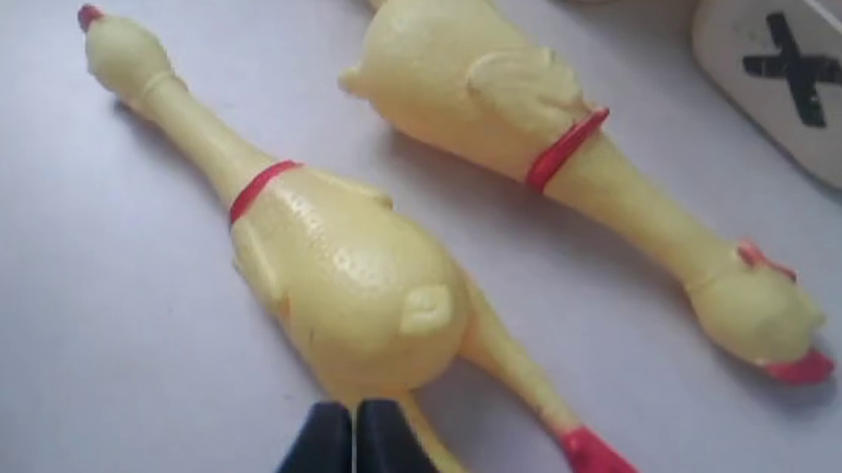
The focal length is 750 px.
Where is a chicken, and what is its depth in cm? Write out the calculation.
Location: (372, 302)
Edges: (282, 328), (408, 220)
Apparent size = √((408 − 282)² + (328 − 220)²) = 166 px
Physical size ≈ 7.5 cm
Depth = focal length × physical size / apparent size = 750 × 7.5 / 166 = 33.9 cm
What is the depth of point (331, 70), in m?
0.447
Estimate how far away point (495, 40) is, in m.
0.351
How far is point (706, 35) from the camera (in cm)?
41.8
